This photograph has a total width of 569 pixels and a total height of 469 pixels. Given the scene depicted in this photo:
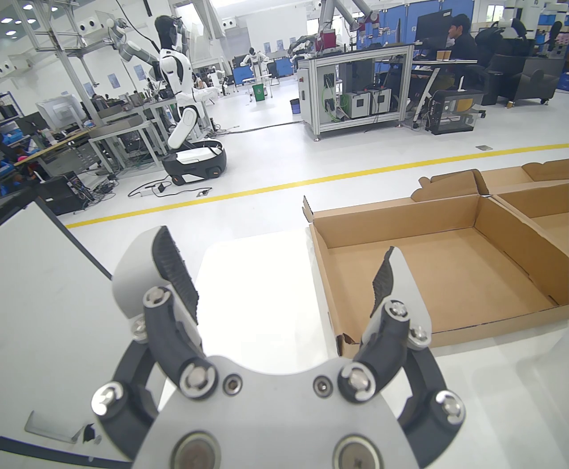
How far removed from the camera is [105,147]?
3217mm

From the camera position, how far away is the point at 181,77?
6.465 ft

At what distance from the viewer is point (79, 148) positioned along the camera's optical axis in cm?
296.7

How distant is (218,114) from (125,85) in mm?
2175

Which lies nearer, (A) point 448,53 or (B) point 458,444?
(B) point 458,444

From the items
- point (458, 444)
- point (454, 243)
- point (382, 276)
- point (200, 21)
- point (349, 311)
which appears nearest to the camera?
point (382, 276)

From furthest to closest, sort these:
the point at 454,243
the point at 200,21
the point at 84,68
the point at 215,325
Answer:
the point at 200,21
the point at 84,68
the point at 454,243
the point at 215,325

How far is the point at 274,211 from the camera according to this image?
5.889ft

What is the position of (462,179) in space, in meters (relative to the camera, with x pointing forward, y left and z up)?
(0.405, -0.369, 0.117)

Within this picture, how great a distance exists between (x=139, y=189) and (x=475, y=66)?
14.138 ft

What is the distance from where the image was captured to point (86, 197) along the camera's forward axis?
2559 millimetres

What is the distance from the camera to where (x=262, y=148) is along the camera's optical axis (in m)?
2.990

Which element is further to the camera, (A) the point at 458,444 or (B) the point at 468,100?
(B) the point at 468,100

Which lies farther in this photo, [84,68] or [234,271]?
[84,68]

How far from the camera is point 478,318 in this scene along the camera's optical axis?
0.265 meters

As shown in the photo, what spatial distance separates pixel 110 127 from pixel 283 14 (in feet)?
17.302

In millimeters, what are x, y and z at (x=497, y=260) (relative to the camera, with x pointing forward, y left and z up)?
(325, -359, -37)

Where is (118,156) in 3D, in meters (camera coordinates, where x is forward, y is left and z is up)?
(3.305, 2.568, 1.316)

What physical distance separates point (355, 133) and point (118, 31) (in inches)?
132.07

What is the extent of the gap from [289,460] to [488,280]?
1.335ft

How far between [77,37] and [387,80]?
4679mm

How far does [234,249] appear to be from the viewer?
0.467 metres

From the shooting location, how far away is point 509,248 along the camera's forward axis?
1.049 ft
